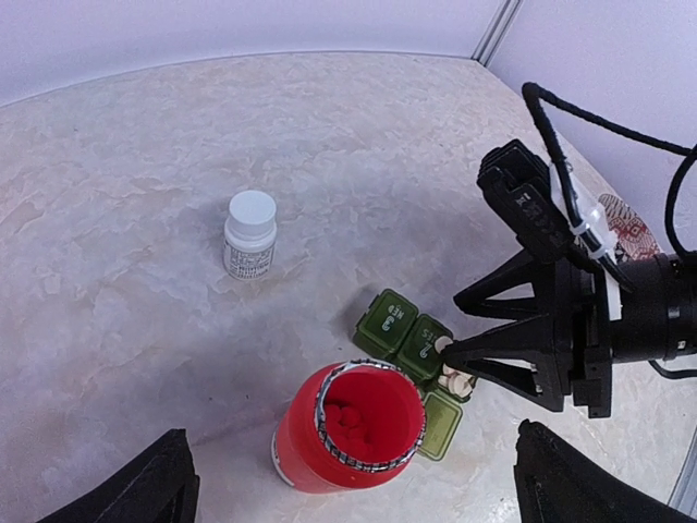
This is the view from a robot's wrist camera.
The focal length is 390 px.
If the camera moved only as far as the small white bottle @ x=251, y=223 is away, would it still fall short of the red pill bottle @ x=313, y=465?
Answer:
no
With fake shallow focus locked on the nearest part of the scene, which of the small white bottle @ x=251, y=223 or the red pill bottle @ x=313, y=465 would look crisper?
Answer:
the red pill bottle
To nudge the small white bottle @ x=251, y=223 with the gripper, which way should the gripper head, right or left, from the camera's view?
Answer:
left
